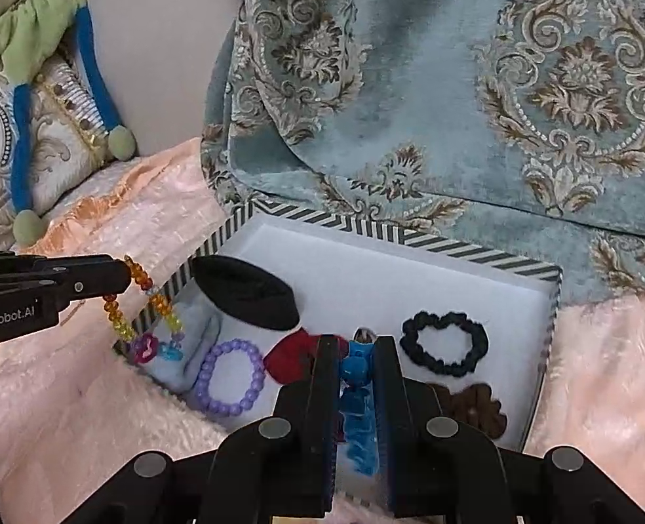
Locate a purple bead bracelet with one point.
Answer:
[226,376]

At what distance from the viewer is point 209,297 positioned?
1.189 feet

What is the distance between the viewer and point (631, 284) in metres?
0.276

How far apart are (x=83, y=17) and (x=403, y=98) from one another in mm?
759

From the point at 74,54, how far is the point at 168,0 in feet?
1.159

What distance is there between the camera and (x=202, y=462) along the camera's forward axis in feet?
0.243

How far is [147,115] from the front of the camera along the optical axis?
730mm

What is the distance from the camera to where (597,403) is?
0.778 feet

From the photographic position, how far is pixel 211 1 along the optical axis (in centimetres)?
49.8

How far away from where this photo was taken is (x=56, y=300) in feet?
0.482

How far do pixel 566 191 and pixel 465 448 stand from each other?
347 mm

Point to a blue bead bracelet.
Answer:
[358, 404]

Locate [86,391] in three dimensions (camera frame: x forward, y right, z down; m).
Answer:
(0.326, -0.227, 0.125)

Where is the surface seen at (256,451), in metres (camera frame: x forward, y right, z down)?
(0.073, -0.013, 0.037)

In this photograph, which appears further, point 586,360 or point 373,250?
point 373,250

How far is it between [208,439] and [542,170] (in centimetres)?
38.0

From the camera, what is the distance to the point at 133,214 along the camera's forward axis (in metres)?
0.523

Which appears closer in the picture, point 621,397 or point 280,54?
point 621,397

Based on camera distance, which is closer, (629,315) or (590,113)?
(629,315)
